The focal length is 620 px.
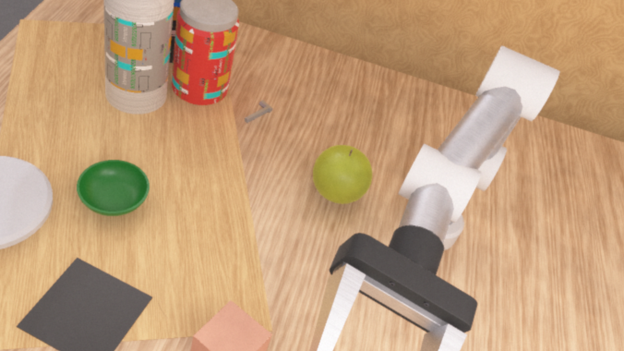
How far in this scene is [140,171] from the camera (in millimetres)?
774

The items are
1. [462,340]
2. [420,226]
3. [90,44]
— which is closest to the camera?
[462,340]

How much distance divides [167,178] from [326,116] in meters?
0.278

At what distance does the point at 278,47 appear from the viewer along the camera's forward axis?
3.463 ft

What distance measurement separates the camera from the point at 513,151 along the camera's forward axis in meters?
1.006

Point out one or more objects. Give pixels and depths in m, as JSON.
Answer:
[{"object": "jar", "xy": [204, 47], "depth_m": 0.832}, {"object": "cube", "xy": [229, 347], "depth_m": 0.610}, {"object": "tile", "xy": [85, 314], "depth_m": 0.654}, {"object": "bowl", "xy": [113, 187], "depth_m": 0.772}]

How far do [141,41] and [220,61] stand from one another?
118 millimetres

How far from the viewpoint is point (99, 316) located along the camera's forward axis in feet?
2.154

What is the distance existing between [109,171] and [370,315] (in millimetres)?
368

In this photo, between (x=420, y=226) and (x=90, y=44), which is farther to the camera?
(x=90, y=44)

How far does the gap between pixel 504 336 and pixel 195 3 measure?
22.79 inches

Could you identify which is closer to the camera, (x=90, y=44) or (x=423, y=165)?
(x=423, y=165)

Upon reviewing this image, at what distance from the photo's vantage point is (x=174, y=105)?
2.959 ft

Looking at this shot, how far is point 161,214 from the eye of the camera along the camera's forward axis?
766 mm

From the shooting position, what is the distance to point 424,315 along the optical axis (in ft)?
1.784

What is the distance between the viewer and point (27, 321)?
63.4 cm

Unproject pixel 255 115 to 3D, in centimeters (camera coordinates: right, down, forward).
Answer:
(-8.4, -8.8, 91.6)

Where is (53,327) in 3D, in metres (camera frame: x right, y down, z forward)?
(-0.269, 0.158, 0.637)
